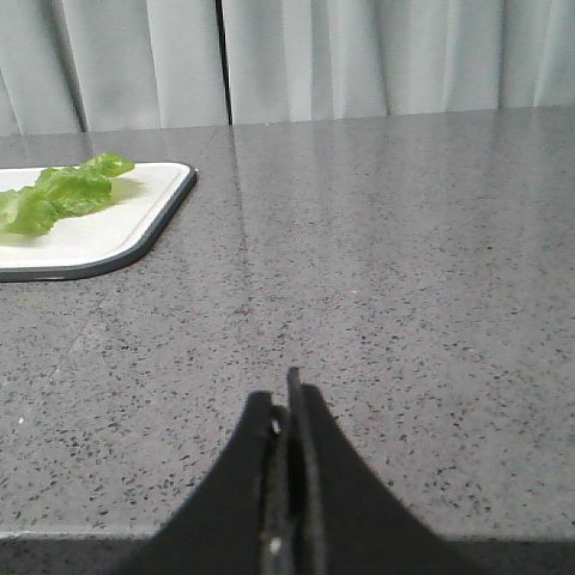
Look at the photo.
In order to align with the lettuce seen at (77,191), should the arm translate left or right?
Left

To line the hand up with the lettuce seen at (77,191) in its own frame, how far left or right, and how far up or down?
Left 16.5 cm / down 3.5 cm

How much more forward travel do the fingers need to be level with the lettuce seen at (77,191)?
About 37.3 cm

